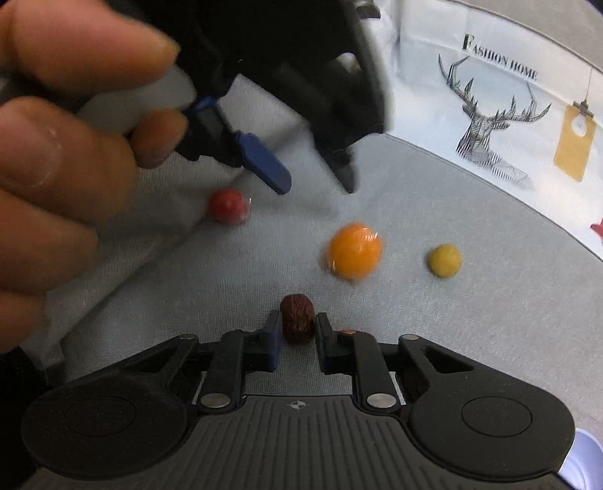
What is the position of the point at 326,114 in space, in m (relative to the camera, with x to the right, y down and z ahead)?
(0.011, -0.055, 0.102)

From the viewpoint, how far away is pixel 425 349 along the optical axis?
82 mm

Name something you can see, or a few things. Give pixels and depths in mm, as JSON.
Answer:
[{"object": "dried date", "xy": [298, 319], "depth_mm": 143}]

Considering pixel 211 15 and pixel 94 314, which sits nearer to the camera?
pixel 211 15

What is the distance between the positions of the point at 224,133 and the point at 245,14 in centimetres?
8.2

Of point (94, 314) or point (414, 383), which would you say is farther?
point (94, 314)

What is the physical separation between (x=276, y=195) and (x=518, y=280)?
0.24m

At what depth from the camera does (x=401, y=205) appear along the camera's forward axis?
25.2 centimetres

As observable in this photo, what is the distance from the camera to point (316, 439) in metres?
0.04

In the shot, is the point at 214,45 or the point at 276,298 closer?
the point at 214,45

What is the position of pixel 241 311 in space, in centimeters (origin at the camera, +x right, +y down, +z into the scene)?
(-3.9, 4.2, 19.0)

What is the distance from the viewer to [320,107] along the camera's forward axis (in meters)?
0.10

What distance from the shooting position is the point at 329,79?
8.7cm

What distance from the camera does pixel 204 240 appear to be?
9.19 inches

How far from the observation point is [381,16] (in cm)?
33.6

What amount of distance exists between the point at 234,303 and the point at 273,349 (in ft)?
0.34

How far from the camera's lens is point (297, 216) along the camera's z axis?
247 millimetres

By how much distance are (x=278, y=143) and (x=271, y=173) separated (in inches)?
5.54
